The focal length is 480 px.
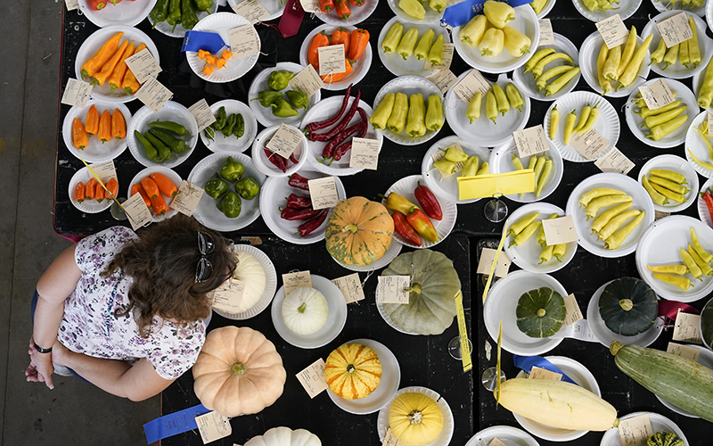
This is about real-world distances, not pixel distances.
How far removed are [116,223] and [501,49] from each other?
245cm

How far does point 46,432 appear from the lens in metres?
3.78

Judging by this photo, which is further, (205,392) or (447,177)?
(447,177)

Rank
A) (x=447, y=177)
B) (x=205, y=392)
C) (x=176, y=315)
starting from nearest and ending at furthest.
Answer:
1. (x=176, y=315)
2. (x=205, y=392)
3. (x=447, y=177)

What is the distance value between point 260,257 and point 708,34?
3022 millimetres

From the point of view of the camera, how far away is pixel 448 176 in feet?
9.18

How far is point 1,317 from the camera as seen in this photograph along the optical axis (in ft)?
12.9

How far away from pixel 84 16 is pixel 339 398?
276cm

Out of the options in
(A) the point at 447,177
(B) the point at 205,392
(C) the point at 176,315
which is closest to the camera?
(C) the point at 176,315

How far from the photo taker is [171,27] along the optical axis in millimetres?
2945

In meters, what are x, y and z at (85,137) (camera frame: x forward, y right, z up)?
(2.79, -1.58, 0.49)

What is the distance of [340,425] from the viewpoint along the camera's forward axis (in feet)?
8.54

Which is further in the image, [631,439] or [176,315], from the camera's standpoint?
[631,439]

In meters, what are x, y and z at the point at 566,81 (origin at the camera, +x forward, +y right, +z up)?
(2.86, 1.25, 0.84)

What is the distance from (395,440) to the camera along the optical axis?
2.50m

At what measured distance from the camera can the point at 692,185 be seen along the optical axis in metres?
2.80

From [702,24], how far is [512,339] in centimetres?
221

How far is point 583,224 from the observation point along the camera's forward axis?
9.17 ft

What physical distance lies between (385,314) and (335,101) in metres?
1.27

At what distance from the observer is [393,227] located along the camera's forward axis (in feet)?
8.57

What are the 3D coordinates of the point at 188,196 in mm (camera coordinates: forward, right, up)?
(2746, -960, 150)

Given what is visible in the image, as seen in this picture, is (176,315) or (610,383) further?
(610,383)

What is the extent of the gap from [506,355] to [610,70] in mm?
1759
